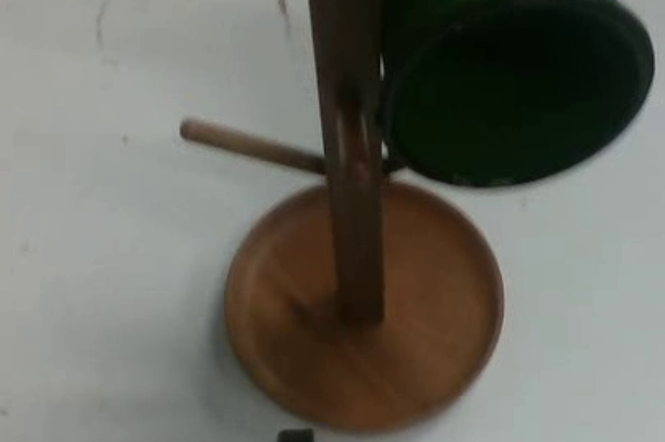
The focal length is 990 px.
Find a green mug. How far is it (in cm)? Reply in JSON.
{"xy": [514, 50], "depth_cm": 35.9}
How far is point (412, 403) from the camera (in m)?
0.506
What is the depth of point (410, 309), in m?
0.533
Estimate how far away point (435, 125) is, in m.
0.347
